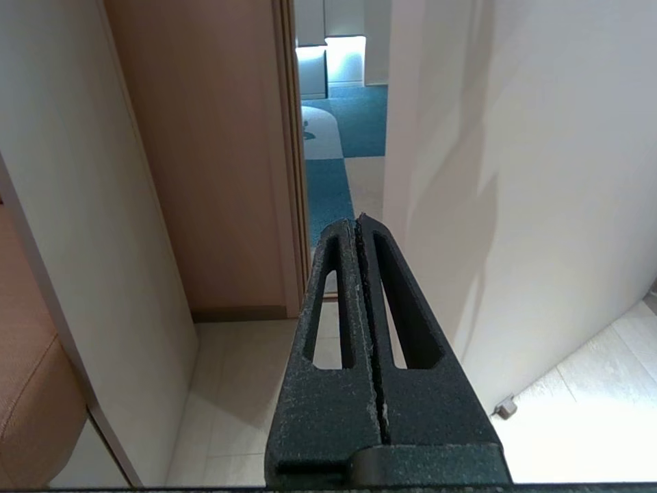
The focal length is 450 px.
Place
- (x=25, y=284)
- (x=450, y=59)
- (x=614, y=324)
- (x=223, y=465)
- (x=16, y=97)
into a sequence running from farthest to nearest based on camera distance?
(x=614, y=324) → (x=223, y=465) → (x=25, y=284) → (x=16, y=97) → (x=450, y=59)

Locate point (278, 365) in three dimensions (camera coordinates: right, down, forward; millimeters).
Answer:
(-121, 286, 1058)

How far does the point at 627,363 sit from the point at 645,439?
18.4cm

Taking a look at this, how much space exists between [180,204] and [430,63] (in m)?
0.738

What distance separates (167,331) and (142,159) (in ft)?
1.151

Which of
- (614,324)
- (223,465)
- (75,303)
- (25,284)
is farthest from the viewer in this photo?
(614,324)

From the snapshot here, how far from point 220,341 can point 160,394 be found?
0.288 metres

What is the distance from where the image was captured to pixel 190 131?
89.7 centimetres

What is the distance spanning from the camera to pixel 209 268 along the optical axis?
1.105 metres

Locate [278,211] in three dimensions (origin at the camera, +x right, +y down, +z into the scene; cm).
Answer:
(-11.5, -7.9, 101.3)

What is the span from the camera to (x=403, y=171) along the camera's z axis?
0.458 meters

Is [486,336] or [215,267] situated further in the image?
[215,267]

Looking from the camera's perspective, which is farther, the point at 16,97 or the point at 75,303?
the point at 75,303

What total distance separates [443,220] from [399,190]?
69 mm

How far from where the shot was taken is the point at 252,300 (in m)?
1.179

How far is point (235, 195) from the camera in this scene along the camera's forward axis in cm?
99.1

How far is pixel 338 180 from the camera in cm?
194.2

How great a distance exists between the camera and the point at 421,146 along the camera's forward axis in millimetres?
431

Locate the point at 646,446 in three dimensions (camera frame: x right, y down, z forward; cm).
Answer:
(60.8, 38.3, 85.9)

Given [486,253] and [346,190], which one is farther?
[346,190]

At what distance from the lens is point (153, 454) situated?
791 mm

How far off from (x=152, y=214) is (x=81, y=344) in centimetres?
35.5

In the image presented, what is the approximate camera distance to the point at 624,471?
0.825 meters
